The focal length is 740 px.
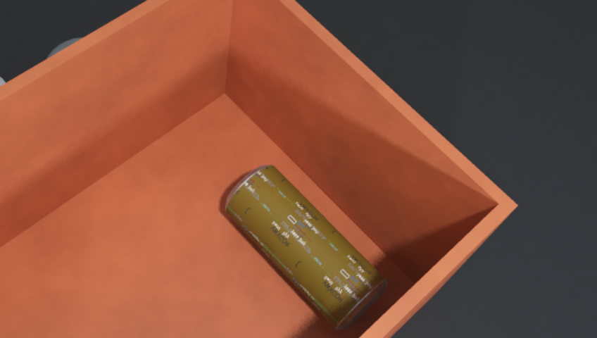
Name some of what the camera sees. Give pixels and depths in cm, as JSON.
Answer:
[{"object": "can", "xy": [305, 246], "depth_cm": 54.6}]

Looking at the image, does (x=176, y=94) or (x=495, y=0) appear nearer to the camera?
(x=176, y=94)

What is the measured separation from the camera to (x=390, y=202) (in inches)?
21.71

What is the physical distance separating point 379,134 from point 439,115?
0.639 ft

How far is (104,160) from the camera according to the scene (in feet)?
1.926

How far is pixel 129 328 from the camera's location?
1.812 ft

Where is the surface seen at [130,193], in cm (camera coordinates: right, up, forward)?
(-13.7, -2.0, 60.3)

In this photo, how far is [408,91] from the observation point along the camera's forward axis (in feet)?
2.271

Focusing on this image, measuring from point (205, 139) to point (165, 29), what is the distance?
0.468 feet

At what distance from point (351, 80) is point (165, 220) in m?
0.202

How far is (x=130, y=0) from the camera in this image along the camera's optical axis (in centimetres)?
69.8

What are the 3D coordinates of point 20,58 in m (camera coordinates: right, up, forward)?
(-0.245, 0.098, 0.652)

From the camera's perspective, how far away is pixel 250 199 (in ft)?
1.840

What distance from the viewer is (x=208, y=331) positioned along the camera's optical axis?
55.9 centimetres

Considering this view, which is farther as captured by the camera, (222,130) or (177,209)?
(222,130)

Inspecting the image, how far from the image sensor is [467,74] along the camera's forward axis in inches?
28.00

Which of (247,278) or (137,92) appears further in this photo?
(247,278)

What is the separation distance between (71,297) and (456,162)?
303mm
